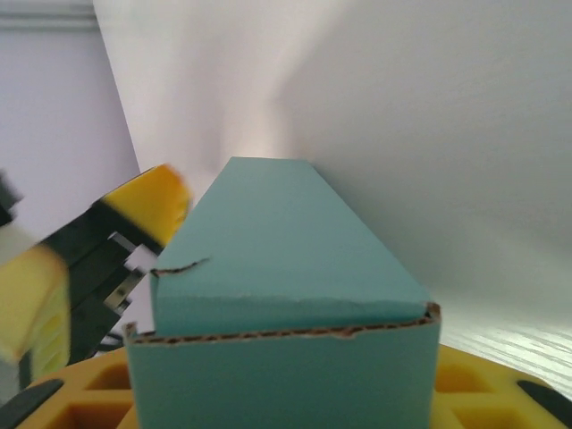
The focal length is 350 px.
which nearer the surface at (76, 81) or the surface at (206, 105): The surface at (206, 105)
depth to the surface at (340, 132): 0.163 m
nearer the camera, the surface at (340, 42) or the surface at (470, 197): The surface at (470, 197)
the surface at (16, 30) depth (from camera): 0.565 m
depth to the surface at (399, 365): 0.049 m
